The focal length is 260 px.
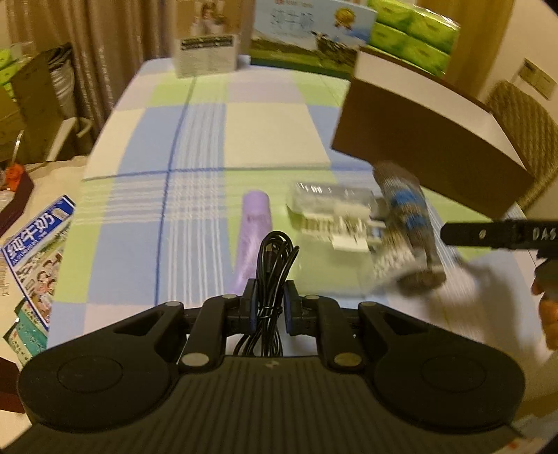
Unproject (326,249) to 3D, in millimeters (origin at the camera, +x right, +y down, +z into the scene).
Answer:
(54, 27, 256)

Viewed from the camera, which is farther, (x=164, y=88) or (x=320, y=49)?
(x=320, y=49)

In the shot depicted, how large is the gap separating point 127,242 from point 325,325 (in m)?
0.230

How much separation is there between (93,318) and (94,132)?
1.569 metres

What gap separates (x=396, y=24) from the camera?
1.595 ft

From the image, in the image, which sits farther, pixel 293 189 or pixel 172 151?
pixel 172 151

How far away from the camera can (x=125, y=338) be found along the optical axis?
0.063 meters

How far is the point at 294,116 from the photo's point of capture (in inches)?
16.21

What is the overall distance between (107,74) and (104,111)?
0.805 feet

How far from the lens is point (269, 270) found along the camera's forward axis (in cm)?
14.2

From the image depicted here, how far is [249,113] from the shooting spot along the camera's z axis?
40.1 centimetres

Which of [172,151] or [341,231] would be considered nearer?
[341,231]

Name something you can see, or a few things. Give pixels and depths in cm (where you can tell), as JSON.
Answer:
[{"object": "black cable", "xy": [275, 258]}, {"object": "purple tube", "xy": [251, 241], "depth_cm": 23.7}, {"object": "tablecloth", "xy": [195, 195], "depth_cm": 28.7}]

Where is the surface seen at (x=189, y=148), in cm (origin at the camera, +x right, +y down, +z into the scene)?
(-11.4, -10.1, 33.4)

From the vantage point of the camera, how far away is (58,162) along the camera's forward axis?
63.9 centimetres

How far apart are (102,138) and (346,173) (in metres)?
0.373

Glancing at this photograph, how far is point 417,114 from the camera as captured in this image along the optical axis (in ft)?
0.893

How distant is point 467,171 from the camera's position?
296 millimetres
